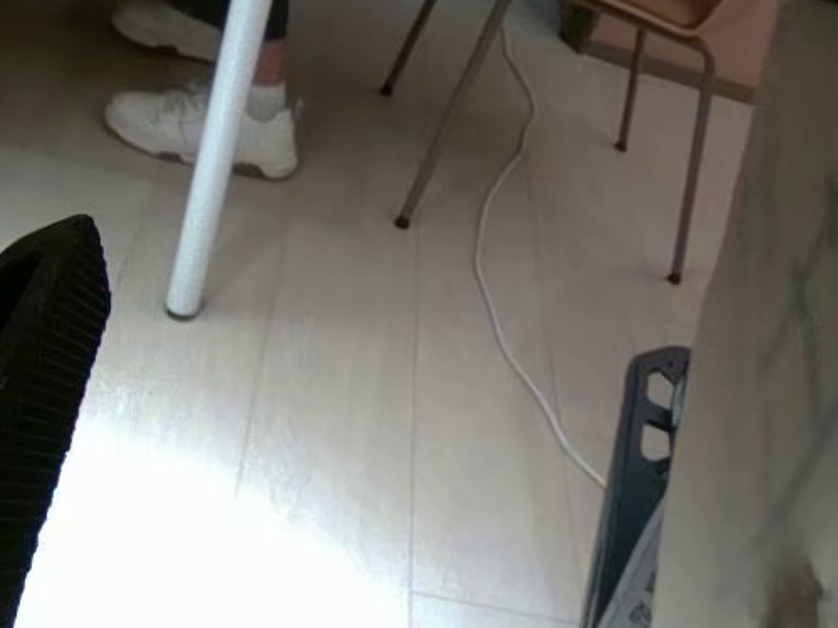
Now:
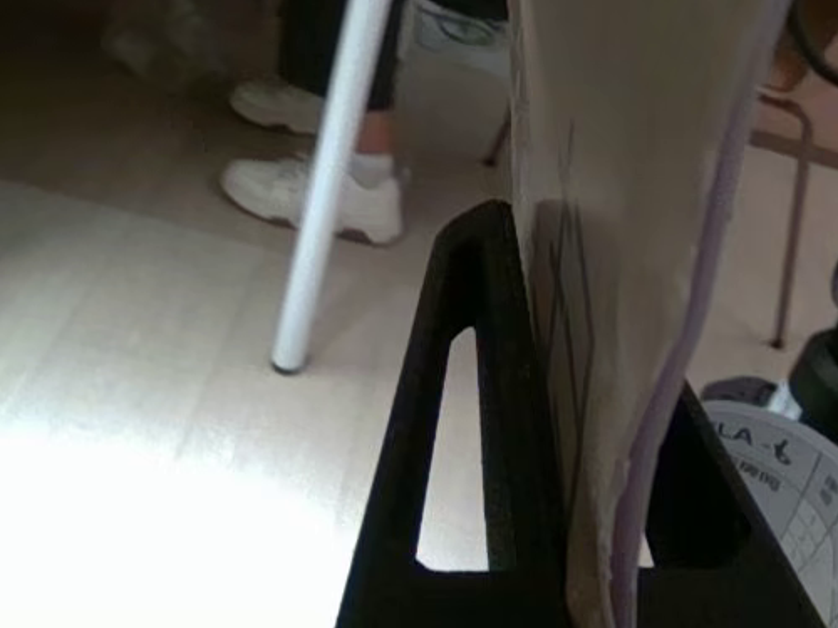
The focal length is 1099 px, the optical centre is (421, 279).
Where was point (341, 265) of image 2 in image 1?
[237, 202]
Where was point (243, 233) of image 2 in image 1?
[131, 168]
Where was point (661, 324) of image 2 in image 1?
on the gripper
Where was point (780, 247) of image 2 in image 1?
[676, 179]
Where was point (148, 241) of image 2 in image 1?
[27, 178]
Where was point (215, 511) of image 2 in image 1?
[110, 468]
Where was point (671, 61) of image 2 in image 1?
on the gripper
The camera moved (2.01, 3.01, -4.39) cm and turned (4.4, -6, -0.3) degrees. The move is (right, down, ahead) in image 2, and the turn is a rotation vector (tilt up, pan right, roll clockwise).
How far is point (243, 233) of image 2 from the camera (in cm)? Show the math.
In image 1: (131, 168)
Lens distortion: small
With the camera's turn undone = (131, 168) rotated by (-4.4, 6, 0.3) degrees = (253, 253)
Parallax in y = 253 − 233 = 20 px
Pixels from centre = 253 − 279 = -26 px
Depth = (focal length × move down − pixels from centre × move ahead) ÷ parallax = (1099 × 3.01 − (-26) × (-4.39)) ÷ 20 = (3307.99 − 114.14) ÷ 20 = 3193.85 ÷ 20 = 159.7 cm
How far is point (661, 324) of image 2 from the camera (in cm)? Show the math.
In image 1: it moves with the camera, so can't triangulate
Depth by eye ≈ 7.0 cm
